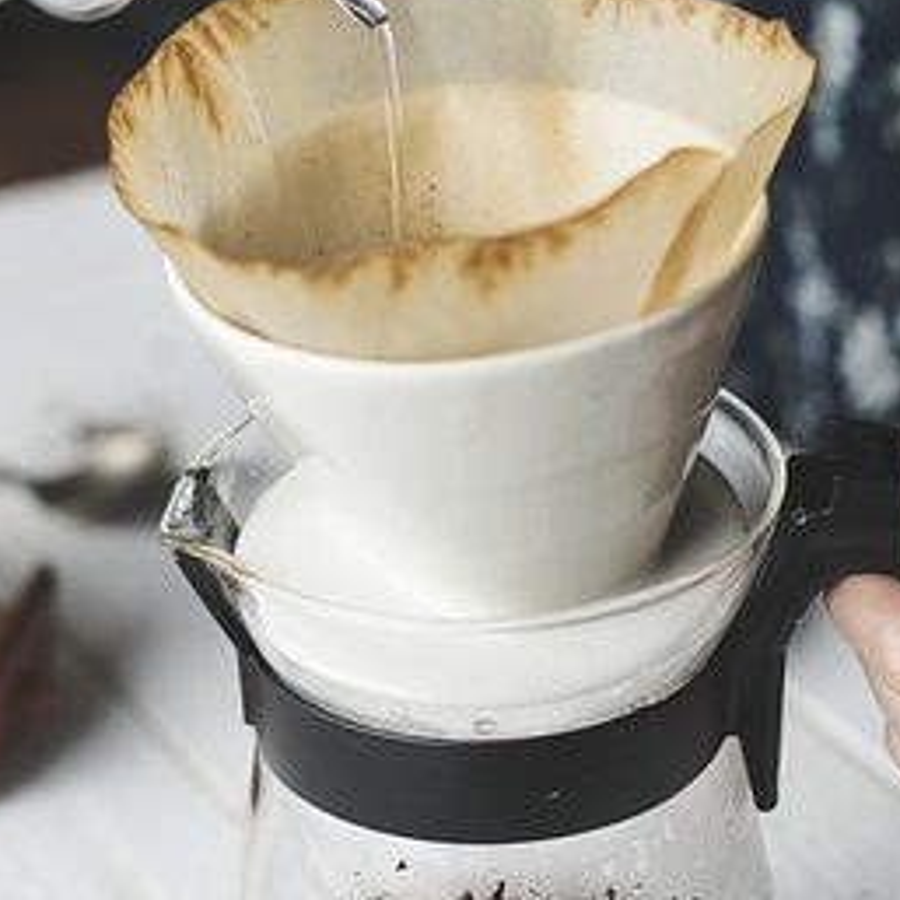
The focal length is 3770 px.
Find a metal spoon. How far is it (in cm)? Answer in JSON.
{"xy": [92, 474], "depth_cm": 98.4}
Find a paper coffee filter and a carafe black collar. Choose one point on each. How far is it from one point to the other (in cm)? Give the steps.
Paper coffee filter: pixel (495, 159), depth ≈ 69.6 cm
Carafe black collar: pixel (628, 744), depth ≈ 67.0 cm
Offset in the image plane ≈ 10.7 cm
Depth offset = 69.6 - 67.0 = 2.6 cm
Straight-line distance = √(offset in the image plane² + depth offset²) = √(10.7² + 2.6²) = 11.0 cm
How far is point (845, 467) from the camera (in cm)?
68.5
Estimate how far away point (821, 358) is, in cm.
119.5
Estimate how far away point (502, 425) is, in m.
0.63
